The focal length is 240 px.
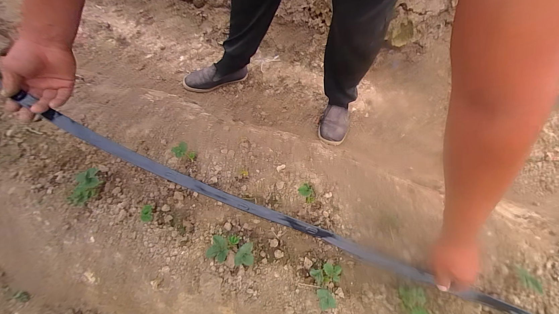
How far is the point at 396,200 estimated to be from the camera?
0.61m

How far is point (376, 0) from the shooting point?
482 millimetres

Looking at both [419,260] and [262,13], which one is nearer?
[419,260]

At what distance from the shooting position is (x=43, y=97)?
453mm

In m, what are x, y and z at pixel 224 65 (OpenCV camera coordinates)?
(-0.225, -0.376, 0.984)

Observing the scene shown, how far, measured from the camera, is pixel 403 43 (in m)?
1.08

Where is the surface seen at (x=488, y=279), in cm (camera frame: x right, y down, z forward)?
(46.3, 27.1, 53.2)

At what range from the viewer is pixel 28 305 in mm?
779

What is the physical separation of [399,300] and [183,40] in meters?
1.33

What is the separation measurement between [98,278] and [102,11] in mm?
1241

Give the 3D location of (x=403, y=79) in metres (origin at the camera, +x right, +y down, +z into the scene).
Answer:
(0.575, -0.358, 1.112)

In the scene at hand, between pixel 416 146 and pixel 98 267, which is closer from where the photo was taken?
pixel 98 267

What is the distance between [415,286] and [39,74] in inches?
33.87

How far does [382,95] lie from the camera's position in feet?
3.62

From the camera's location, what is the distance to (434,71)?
1.10 metres

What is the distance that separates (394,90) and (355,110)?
0.718 feet

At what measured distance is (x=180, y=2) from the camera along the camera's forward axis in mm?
1204

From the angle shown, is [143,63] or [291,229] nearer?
[291,229]

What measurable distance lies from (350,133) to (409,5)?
1.913 ft

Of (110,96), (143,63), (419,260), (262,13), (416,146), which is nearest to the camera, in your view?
(419,260)

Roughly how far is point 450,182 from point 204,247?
50.3 cm

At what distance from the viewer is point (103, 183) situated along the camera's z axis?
1.920 ft

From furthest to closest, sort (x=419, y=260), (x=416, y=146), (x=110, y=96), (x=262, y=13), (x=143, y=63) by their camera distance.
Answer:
(x=143, y=63), (x=416, y=146), (x=262, y=13), (x=110, y=96), (x=419, y=260)
